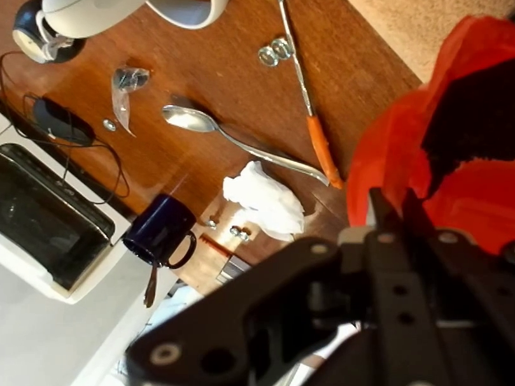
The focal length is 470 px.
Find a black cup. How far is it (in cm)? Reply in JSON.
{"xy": [160, 228], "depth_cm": 77.5}
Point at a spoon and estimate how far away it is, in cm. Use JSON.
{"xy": [190, 119], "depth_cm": 53.7}
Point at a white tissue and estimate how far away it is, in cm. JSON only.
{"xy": [272, 206], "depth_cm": 58.4}
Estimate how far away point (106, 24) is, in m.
0.320
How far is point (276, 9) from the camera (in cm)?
37.0
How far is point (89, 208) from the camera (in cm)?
93.1
